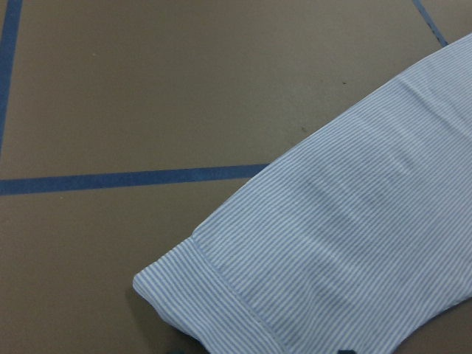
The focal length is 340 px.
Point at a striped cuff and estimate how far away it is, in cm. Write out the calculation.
Pixel: (189, 294)
Edge pixels: (187, 333), (235, 292)
Apparent size = √((235 - 187)² + (333 - 292)²) = 63 px
Physical size ≈ 3.1 cm
Distance from the camera = focal length · physical size / apparent size = 340 · 3.1 / 63 = 16.7 cm
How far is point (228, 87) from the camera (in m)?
0.264
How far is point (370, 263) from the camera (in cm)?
21.5
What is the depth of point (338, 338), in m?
0.186
